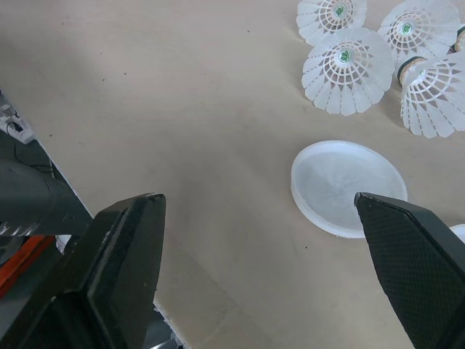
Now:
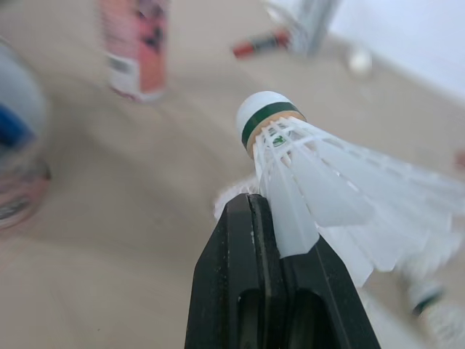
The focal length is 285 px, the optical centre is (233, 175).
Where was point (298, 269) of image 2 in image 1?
on the gripper
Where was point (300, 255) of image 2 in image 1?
on the gripper
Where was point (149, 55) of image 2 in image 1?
out of view
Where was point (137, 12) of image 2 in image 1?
out of view
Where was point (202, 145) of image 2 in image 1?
out of view
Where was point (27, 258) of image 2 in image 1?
[156, 31]
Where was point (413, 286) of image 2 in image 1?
out of view
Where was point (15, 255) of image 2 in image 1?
[148, 30]
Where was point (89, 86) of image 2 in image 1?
out of view
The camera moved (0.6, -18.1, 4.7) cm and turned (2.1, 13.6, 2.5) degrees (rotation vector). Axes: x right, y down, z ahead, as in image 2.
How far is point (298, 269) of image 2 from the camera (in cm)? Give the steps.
Match in image 1: it moves with the camera, so can't triangulate
Depth ~ 6.0 cm
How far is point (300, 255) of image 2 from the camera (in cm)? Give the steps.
Match in image 1: it moves with the camera, so can't triangulate
Depth ~ 6.3 cm
